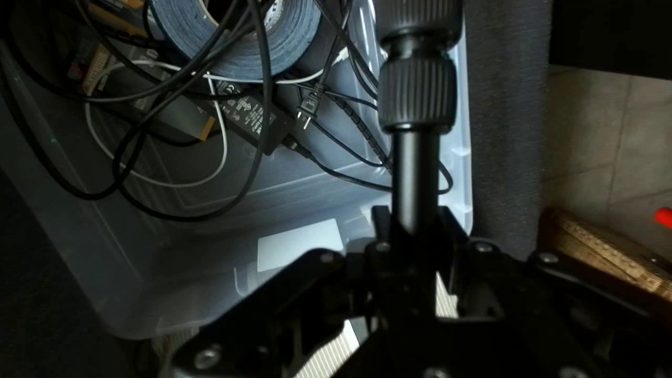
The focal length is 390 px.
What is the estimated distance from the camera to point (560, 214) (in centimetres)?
104.6

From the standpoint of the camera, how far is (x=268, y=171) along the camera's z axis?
1.516 feet

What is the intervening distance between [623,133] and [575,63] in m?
0.76

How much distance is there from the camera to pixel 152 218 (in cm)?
46.5

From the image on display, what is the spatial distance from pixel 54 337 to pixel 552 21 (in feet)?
2.00

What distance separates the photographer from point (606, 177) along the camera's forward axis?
108.7 cm

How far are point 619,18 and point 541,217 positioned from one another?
78.8cm

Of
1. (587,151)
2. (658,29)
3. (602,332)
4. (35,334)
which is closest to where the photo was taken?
(602,332)

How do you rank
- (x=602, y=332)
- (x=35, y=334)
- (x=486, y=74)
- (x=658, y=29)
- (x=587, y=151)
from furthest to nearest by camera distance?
1. (x=587, y=151)
2. (x=486, y=74)
3. (x=658, y=29)
4. (x=35, y=334)
5. (x=602, y=332)

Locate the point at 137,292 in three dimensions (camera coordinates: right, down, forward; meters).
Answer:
(-0.216, 0.111, 0.416)

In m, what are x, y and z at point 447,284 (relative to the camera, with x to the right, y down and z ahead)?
(0.038, 0.033, 0.136)

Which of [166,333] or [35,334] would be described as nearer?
[35,334]

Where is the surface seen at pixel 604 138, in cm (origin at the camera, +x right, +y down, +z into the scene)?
(71.6, -13.7, 103.7)

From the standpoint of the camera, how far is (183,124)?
0.42 meters

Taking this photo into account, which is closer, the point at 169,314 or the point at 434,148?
the point at 434,148

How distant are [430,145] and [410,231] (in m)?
0.03

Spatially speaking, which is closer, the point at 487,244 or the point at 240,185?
the point at 487,244

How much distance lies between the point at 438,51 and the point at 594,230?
1112 millimetres

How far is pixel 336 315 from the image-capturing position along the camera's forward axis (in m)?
0.12

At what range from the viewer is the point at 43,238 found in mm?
314

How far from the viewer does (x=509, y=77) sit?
47.4 centimetres

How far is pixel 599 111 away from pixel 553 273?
3.629 feet

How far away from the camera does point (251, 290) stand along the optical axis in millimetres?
403
